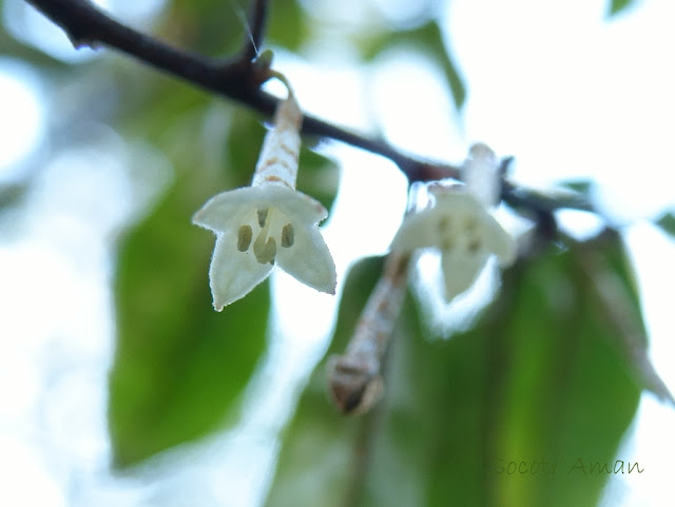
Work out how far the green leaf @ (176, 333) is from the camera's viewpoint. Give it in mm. Estimated at 95 millimeters.
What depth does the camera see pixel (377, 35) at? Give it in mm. The camera is 129 millimeters from pixel (377, 35).
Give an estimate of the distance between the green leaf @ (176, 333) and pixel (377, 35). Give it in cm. Estimated: 4.9 centimeters.
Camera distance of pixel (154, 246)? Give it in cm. It's about 9.6 centimeters away.
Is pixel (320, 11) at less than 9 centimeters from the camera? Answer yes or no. No
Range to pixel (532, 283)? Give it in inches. Approximately 3.6 inches.
